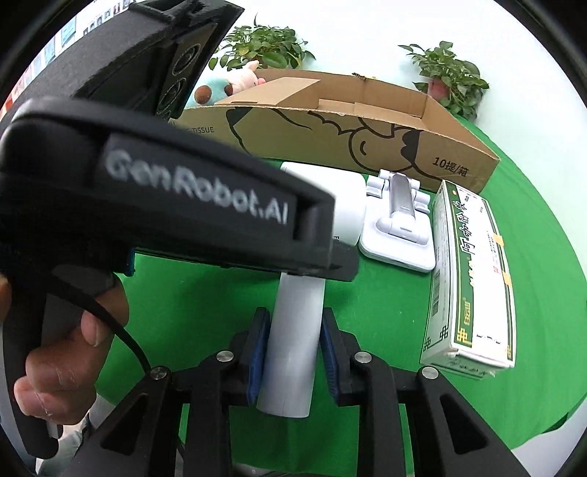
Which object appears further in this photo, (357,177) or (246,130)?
(246,130)

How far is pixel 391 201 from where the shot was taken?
0.598 feet

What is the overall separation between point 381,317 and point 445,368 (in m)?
0.059

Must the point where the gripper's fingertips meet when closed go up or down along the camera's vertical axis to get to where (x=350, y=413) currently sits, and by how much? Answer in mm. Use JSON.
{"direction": "down", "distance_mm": 52}

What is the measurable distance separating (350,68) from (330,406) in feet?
4.609

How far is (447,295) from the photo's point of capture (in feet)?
0.388

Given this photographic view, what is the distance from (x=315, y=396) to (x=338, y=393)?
58 millimetres

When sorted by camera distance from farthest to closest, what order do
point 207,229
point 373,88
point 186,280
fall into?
point 373,88 > point 186,280 > point 207,229

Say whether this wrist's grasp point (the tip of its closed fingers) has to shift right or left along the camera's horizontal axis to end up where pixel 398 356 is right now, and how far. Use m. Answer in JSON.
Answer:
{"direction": "right", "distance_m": 0.065}

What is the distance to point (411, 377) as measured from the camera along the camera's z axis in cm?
6.6

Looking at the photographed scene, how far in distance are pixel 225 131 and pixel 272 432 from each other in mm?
282

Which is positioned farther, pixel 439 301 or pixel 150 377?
pixel 439 301

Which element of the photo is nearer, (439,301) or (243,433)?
(243,433)

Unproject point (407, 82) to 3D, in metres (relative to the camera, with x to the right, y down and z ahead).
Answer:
(0.627, -0.975, 0.855)

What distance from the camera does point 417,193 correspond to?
7.75 inches

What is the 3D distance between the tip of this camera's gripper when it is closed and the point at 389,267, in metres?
0.085

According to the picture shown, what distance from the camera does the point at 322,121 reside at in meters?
0.196

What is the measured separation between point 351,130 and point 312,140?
0.146ft

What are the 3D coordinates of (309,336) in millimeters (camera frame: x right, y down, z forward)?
(7, 34, 94)

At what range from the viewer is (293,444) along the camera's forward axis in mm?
92

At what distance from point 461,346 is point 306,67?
4.632ft

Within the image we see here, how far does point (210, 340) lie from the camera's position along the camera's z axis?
129 millimetres

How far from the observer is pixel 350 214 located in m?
0.131

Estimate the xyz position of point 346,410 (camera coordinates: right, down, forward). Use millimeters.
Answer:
(30, 86, 105)

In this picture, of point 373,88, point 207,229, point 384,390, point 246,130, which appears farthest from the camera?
point 373,88

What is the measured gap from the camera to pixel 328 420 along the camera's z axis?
101 mm

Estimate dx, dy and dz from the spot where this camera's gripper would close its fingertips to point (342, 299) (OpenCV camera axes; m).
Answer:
(0.031, -0.008, 0.018)
